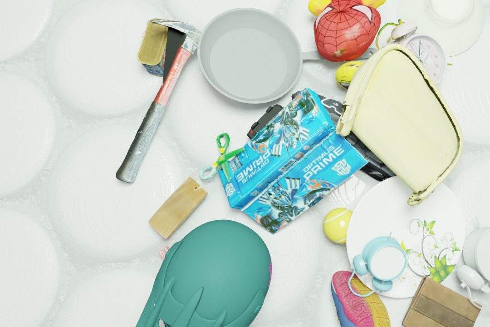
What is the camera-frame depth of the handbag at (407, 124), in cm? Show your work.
Edges: (354, 73), (452, 169)
Real size across the line of sight ≈ 23.0 cm
Apparent size = √((452 − 354)² + (169 − 73)²) = 137 px
Focal length ≈ 420 px
Distance = focal length × real size ÷ apparent size = 420 × 23.0 ÷ 137 = 70.5 cm
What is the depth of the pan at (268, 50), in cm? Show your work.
Edges: (213, 18), (288, 92)
Real size across the line of sight ≈ 20.7 cm
Apparent size = √((288 − 213)² + (92 − 18)²) = 105 px
Distance = focal length × real size ÷ apparent size = 420 × 20.7 ÷ 105 = 82.8 cm
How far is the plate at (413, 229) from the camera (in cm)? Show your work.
Edges: (396, 176), (396, 298)
Real size across the line of sight ≈ 22.2 cm
Apparent size = 298 − 176 = 122 px
Distance = focal length × real size ÷ apparent size = 420 × 22.2 ÷ 122 = 76.4 cm
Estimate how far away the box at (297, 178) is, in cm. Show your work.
Edges: (228, 199), (330, 117)
Real size across the line of sight ≈ 23.0 cm
Apparent size = √((330 − 228)² + (199 − 117)²) = 131 px
Distance = focal length × real size ÷ apparent size = 420 × 23.0 ÷ 131 = 73.7 cm
